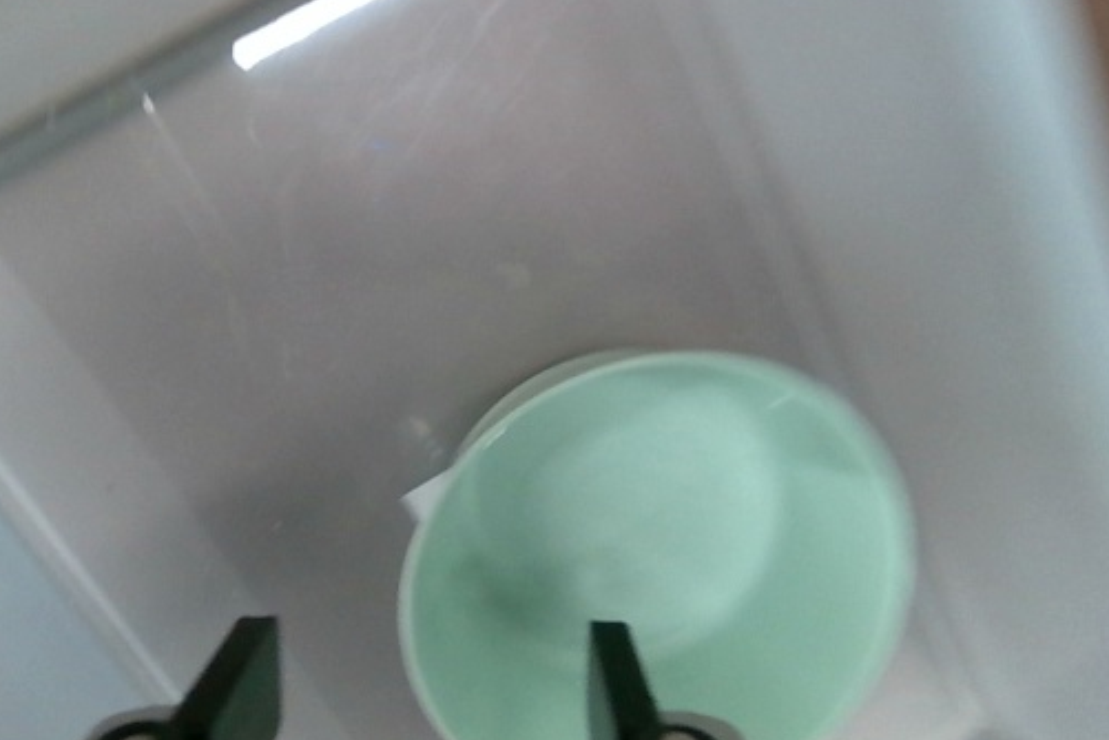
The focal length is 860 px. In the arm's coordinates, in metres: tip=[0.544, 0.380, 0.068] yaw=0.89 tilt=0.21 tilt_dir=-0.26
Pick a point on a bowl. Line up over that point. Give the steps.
Bowl: at (680, 559)
Going straight down, the gripper lands at: (427, 520)
Error right in the picture ≈ 0.072 m
Error up in the picture ≈ -0.027 m
Picture right, in the arm's axes = (cos(yaw), sin(yaw)) = (cos(0.89), sin(0.89)) = (0.629, 0.777)
Picture up, in the arm's axes = (-sin(yaw), cos(yaw)) = (-0.777, 0.629)
Move = error right × picture right + error up × picture up = 0.072 × (0.629, 0.777) + (-0.027) × (-0.777, 0.629) = (0.066, 0.039) m
New position = tip + move = (0.544, 0.380) + (0.066, 0.039) = (0.610, 0.419) m
Distance to move = √(0.066² + 0.039²) = 0.077 m
Lined up before moving (within 0.02 m)? 0.077 ≥ 0.02, so no
